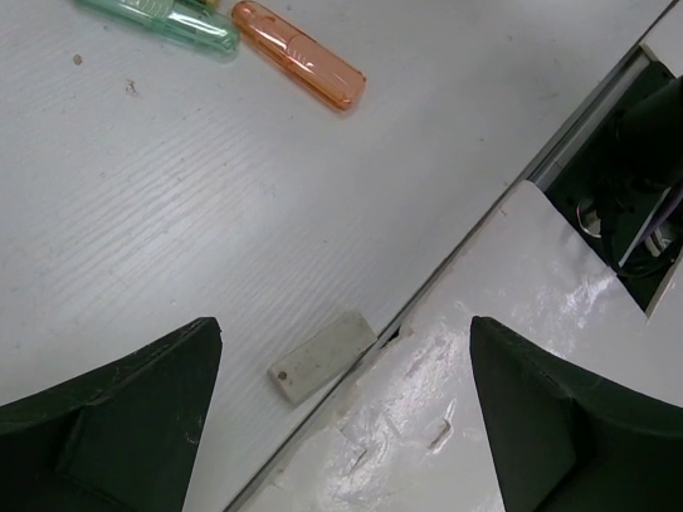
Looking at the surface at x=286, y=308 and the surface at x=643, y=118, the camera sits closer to the surface at x=286, y=308.
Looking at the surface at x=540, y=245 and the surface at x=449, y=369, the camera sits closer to the surface at x=449, y=369.
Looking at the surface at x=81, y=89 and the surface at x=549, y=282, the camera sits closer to the surface at x=81, y=89.
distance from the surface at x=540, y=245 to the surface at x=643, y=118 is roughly 11.8 cm
